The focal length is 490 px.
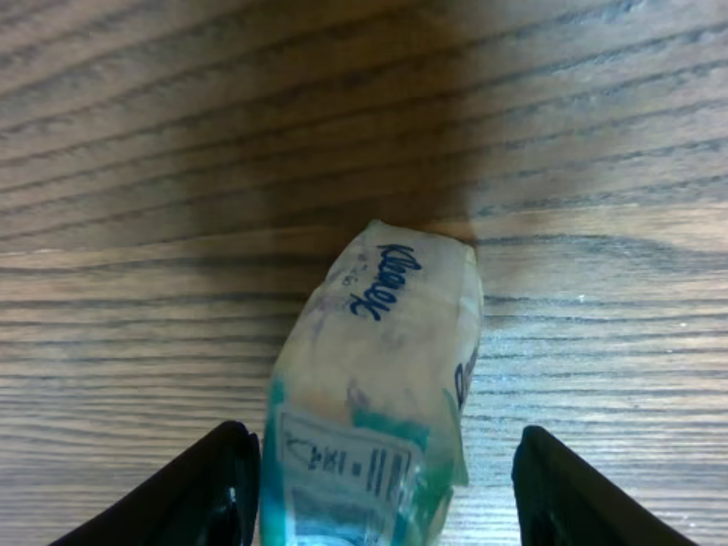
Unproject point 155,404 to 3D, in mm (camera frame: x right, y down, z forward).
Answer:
(-57, 36, 137)

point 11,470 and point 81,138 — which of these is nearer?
point 81,138

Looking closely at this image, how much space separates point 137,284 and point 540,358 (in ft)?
0.316

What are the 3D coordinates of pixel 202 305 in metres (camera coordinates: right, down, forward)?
(-0.038, 0.008, 0.119)

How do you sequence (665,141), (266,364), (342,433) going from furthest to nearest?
(266,364) > (665,141) > (342,433)

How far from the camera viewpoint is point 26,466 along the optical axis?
0.158 m

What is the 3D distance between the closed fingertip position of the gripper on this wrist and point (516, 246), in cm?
4.9

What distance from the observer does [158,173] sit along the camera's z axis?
10.4cm

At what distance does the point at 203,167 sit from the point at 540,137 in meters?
0.066

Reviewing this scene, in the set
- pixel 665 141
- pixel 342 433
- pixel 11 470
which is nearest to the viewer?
pixel 342 433

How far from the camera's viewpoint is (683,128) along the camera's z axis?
0.086 m

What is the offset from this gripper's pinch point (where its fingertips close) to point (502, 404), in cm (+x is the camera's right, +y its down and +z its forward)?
(3.2, -0.1, 2.6)

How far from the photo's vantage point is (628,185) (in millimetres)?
92

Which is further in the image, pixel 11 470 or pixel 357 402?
pixel 11 470

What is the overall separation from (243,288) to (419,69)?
6.1 cm

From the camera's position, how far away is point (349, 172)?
9.8cm

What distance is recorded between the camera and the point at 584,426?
4.78 inches

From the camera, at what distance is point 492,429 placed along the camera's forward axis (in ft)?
0.412

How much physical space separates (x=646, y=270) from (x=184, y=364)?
0.111m

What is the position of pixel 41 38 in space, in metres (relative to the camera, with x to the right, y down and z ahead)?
(-0.060, -0.044, 0.094)

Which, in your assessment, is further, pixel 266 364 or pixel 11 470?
pixel 11 470

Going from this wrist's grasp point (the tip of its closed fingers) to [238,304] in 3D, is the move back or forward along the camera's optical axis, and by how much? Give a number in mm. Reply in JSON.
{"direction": "forward", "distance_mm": 22}

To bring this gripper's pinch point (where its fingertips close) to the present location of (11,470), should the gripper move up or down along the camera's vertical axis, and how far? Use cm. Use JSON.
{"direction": "down", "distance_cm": 2.9}

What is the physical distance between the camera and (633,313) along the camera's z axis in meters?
0.105

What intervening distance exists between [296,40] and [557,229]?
0.201 ft

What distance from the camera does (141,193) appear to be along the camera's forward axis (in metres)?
0.106
